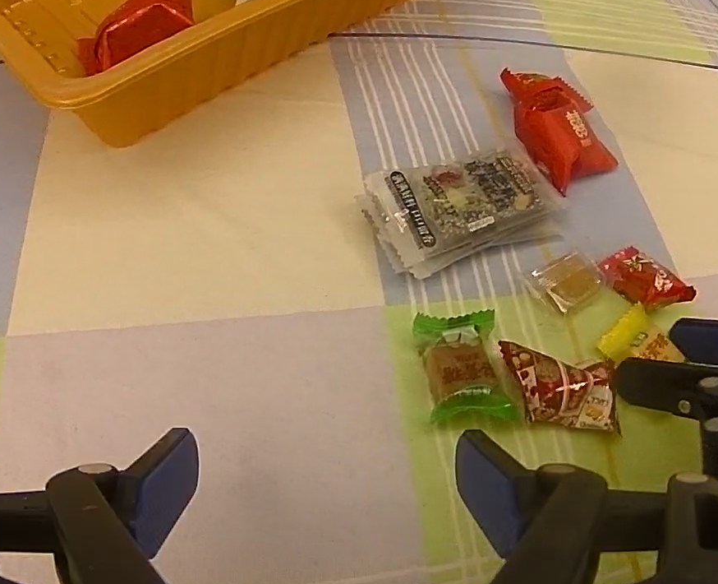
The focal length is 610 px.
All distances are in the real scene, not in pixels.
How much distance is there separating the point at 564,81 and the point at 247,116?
0.170m

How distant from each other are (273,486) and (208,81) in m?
0.177

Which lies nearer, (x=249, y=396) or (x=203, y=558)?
(x=203, y=558)

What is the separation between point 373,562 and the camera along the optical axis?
184 mm

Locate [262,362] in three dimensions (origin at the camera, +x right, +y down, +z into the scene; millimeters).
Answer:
(-34, 25, 216)

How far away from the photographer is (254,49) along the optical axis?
0.873 ft

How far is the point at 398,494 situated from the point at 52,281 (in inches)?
6.04

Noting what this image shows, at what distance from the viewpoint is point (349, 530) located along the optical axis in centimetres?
18.9

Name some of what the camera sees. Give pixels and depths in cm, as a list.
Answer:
- red patterned candy (562, 388): 20.9 cm
- large red packet (557, 132): 26.5 cm
- checked tablecloth (197, 230): 24.3 cm
- green-wrapped candy (459, 370): 21.1 cm
- red foil sweet (144, 20): 26.0 cm
- grey sesame bar pack (455, 203): 24.1 cm

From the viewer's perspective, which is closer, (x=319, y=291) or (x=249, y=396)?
(x=249, y=396)

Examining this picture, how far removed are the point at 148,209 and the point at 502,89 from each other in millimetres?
199

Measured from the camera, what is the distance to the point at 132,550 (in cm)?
7.2

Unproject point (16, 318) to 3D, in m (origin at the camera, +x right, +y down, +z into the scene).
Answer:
(-0.131, 0.010, 0.209)

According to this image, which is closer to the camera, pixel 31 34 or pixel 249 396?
pixel 249 396

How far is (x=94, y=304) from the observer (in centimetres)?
21.8

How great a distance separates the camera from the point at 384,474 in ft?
0.659

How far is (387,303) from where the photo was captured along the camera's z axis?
237 mm

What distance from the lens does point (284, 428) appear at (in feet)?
0.671
